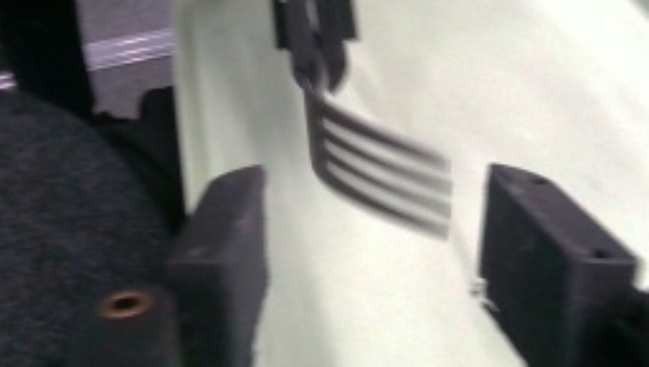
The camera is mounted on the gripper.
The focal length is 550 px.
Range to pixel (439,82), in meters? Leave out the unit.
0.288
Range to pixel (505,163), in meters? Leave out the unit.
0.255
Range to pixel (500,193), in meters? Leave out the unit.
0.093
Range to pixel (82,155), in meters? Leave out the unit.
0.301
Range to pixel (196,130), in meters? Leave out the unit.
0.278
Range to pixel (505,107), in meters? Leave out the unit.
0.274
